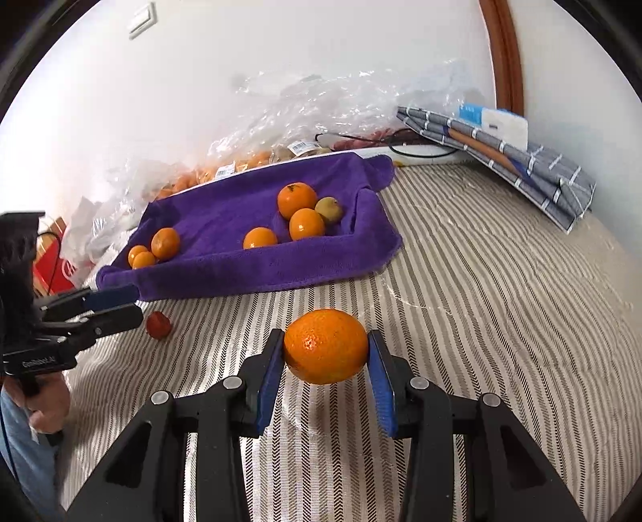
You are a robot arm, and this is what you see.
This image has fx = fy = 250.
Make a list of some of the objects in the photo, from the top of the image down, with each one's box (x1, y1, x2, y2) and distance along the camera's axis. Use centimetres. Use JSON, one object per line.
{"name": "clear plastic bag", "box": [208, 61, 475, 172], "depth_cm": 41.4}
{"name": "purple towel", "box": [97, 153, 402, 301], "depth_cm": 31.8}
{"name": "yellow-green fruit", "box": [315, 197, 343, 224], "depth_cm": 22.3}
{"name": "small red fruit", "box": [146, 311, 172, 340], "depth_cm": 17.8}

